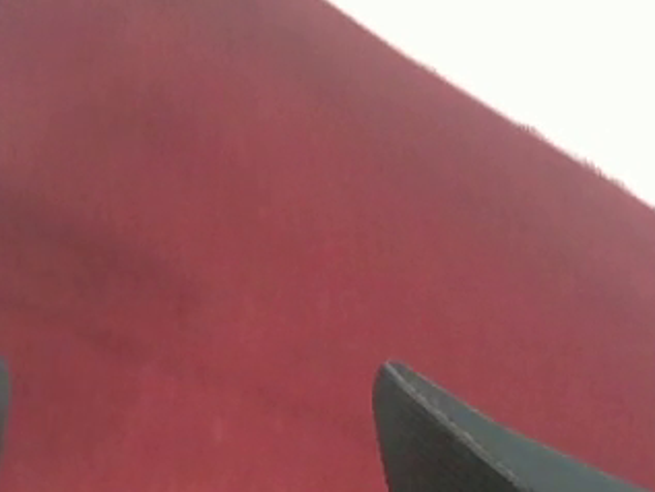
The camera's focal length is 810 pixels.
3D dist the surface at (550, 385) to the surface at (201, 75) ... 15.5 cm
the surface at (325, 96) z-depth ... 22.6 cm
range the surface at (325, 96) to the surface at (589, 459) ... 16.0 cm
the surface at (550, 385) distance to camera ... 27.9 cm
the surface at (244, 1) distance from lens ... 21.2 cm
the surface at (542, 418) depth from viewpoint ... 28.1 cm
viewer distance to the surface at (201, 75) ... 20.9 cm
